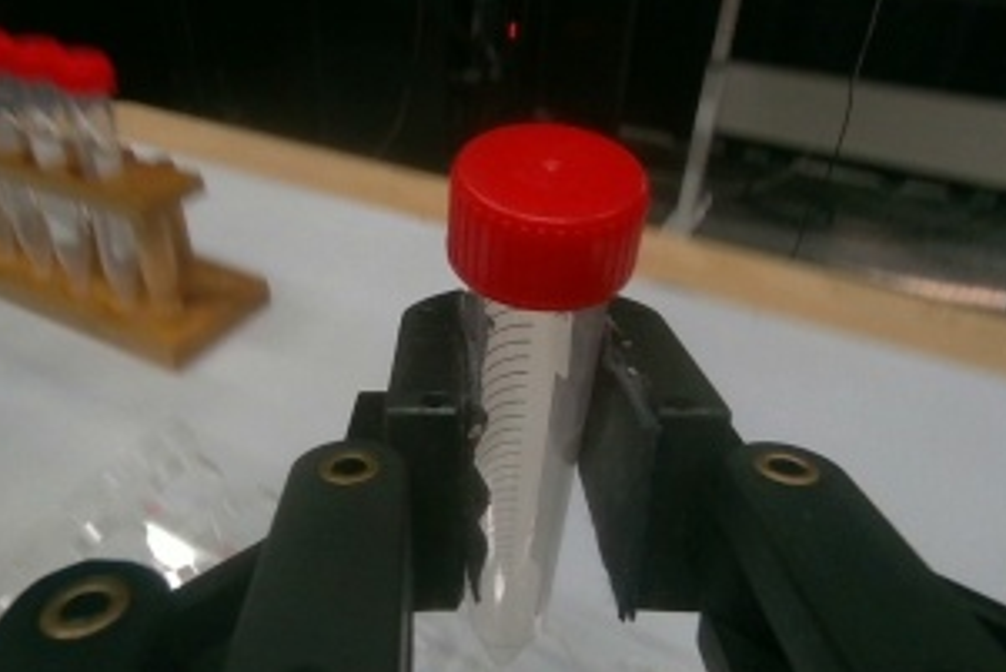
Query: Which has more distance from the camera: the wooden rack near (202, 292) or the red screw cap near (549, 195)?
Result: the wooden rack
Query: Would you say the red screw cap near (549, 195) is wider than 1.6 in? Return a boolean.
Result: false
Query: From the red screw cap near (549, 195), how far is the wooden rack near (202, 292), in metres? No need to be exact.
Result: 0.33 m
